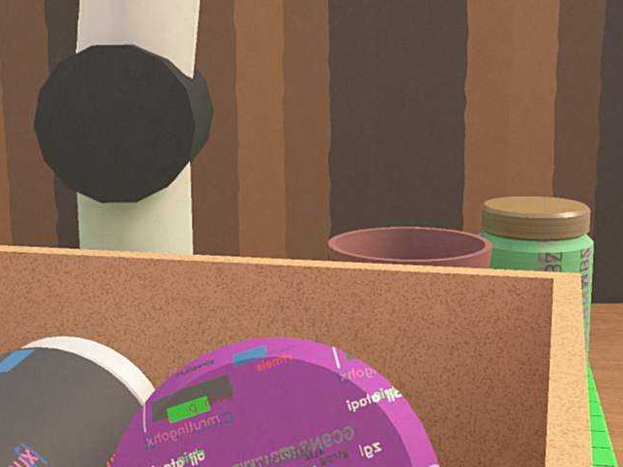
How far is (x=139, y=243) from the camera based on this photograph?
2.110ft

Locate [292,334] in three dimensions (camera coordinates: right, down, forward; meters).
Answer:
(-0.008, 0.042, 0.423)

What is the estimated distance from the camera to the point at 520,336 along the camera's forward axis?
1.312 ft

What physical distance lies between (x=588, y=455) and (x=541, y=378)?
174 mm

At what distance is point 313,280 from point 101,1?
0.287 meters

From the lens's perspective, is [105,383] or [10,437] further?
[105,383]

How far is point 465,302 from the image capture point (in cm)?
40.3

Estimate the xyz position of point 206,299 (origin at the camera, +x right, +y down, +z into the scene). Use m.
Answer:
(-0.044, 0.028, 0.429)

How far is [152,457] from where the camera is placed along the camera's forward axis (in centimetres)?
25.1

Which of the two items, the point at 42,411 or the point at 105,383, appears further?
the point at 105,383

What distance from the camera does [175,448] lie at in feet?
0.822

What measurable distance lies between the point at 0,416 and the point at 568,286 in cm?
20.7

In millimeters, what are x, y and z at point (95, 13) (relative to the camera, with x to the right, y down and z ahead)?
(-131, -134, 620)

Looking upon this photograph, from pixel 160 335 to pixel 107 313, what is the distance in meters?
0.025

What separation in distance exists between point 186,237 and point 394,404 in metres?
0.434

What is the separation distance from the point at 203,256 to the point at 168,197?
0.221m

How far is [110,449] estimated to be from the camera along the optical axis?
339mm

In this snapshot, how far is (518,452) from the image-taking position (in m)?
0.410

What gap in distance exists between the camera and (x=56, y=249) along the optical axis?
17.73 inches

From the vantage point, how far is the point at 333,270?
0.413m
